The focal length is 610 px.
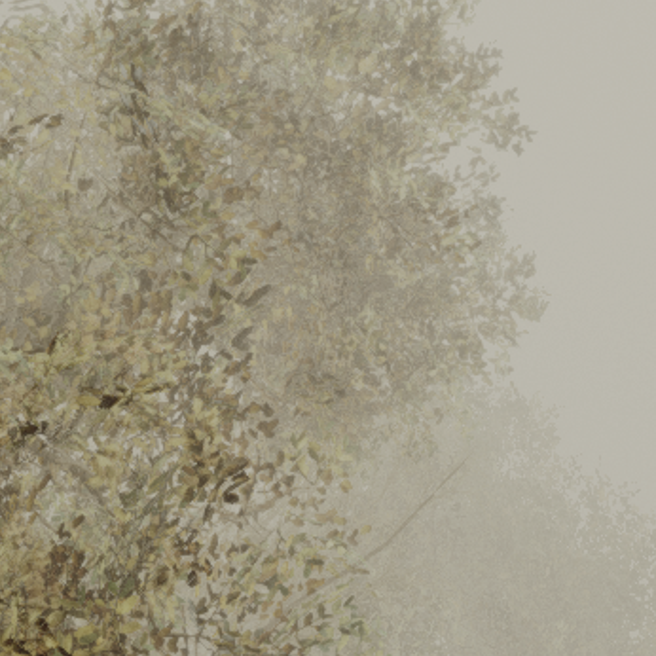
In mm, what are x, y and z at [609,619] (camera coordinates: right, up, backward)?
(6982, -7017, -15784)

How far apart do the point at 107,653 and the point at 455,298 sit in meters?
4.99

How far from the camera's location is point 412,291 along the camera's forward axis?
827cm

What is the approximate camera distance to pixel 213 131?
4328mm

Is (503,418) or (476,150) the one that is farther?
(503,418)

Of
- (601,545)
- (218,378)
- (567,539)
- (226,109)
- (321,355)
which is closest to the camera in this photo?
(226,109)

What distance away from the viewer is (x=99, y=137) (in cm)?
434

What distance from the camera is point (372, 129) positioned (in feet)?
18.3

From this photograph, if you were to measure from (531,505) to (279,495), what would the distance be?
13.2 metres

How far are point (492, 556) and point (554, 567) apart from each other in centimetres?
160

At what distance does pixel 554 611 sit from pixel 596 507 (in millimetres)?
2656

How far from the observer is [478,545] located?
1633cm

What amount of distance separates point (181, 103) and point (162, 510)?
3285 millimetres

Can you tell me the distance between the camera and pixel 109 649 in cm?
458

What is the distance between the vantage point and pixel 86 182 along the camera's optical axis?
18.7 feet

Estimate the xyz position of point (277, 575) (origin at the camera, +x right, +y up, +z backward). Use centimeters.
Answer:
(-34, -176, -485)

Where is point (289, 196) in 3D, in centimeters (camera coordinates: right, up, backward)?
(-41, 145, -647)

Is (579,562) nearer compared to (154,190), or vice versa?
(154,190)

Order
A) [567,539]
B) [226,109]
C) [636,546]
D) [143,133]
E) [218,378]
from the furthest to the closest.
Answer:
[567,539] > [636,546] > [218,378] > [226,109] > [143,133]

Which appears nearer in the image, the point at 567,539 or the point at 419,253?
the point at 419,253

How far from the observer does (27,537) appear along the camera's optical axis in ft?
13.4

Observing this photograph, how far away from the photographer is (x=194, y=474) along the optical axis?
4113mm

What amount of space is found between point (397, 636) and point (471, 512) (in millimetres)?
5263
